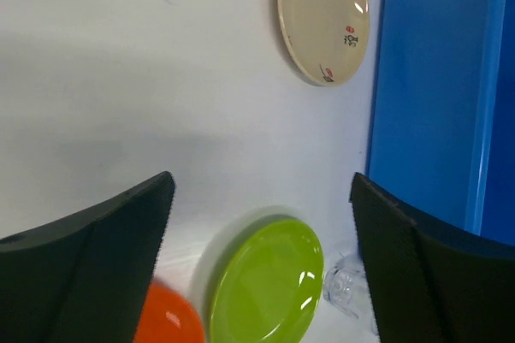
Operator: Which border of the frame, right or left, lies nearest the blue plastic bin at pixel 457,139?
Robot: Right
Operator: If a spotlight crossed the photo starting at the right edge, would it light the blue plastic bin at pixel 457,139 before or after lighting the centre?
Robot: Before
